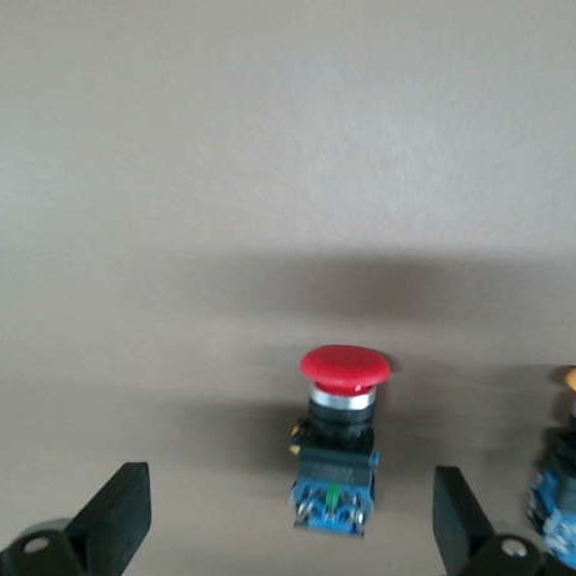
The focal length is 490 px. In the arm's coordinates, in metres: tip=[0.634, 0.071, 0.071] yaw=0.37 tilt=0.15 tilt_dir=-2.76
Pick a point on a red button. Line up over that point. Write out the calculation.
Red button: at (340, 369)
Where the gripper would land: (316, 429)
Gap right in the picture ≈ 0.010 m
Gap up in the picture ≈ 0.027 m
Picture right, in the arm's axes = (cos(yaw), sin(yaw)) = (cos(0.37), sin(0.37)) = (0.932, 0.362)
Picture up, in the arm's axes = (-sin(yaw), cos(yaw)) = (-0.362, 0.932)
Move = gap right × picture right + gap up × picture up = 0.010 × (0.932, 0.362) + 0.027 × (-0.362, 0.932) = (0.000, 0.029) m
New position = tip + move = (0.634, 0.071) + (0.000, 0.029) = (0.634, 0.100) m
Distance to move = √(0.000² + 0.029²) = 0.029 m
Lined up before moving (within 0.02 m)? 0.029 ≥ 0.02, so no
